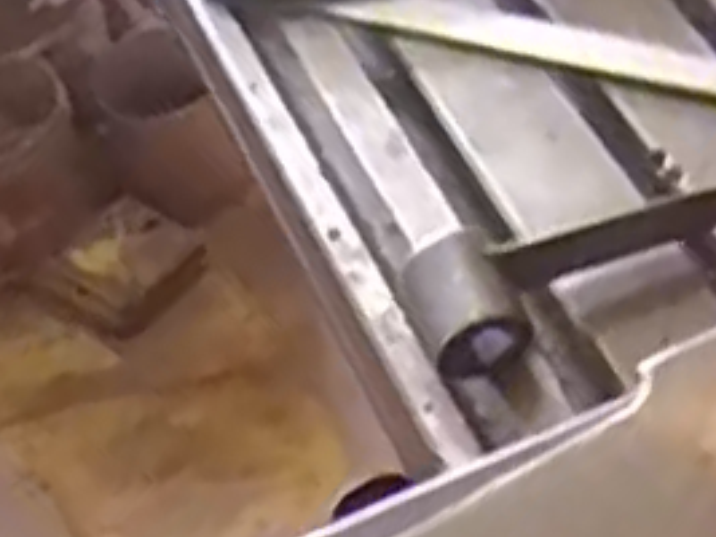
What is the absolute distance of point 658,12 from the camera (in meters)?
0.65

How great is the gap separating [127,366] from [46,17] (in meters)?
0.38

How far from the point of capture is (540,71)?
615mm

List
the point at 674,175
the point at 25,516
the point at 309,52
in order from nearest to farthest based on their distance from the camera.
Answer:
the point at 674,175, the point at 309,52, the point at 25,516

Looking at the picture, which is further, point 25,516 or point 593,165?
point 25,516

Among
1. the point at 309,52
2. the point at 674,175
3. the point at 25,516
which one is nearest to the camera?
the point at 674,175

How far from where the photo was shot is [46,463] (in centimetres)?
156.1

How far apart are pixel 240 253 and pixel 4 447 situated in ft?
1.02

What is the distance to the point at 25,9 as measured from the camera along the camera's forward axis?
1665mm

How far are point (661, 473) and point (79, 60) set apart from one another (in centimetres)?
138.7

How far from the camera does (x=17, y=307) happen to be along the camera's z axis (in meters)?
1.63

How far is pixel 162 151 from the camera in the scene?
165.4cm

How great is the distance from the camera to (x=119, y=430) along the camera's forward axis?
1.59 meters

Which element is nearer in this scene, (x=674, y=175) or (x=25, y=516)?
(x=674, y=175)

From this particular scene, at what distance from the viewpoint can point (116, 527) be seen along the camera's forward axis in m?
1.53

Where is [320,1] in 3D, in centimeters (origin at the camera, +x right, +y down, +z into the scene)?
(-1.6, -11.3, 65.9)

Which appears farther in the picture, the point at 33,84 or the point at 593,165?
the point at 33,84

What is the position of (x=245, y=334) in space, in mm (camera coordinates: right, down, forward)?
(-118, 70, 1630)

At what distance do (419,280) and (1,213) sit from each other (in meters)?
1.17

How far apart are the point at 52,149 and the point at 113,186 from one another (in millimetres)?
74

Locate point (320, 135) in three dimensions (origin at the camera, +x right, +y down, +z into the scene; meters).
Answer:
(-0.015, -0.053, 0.622)

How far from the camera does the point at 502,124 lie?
0.61 meters
